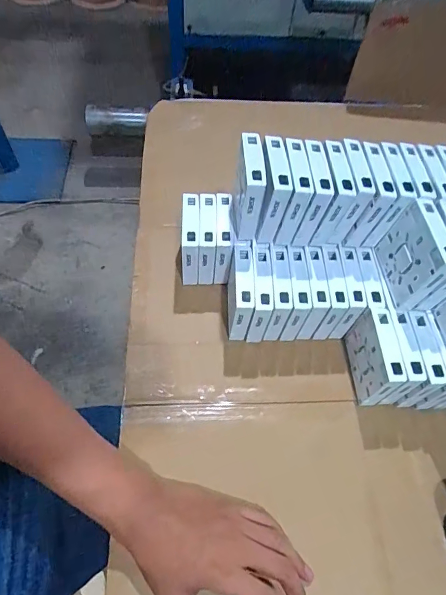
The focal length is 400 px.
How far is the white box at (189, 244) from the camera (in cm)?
52.7
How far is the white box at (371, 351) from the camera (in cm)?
46.2
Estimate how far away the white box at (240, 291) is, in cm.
49.5
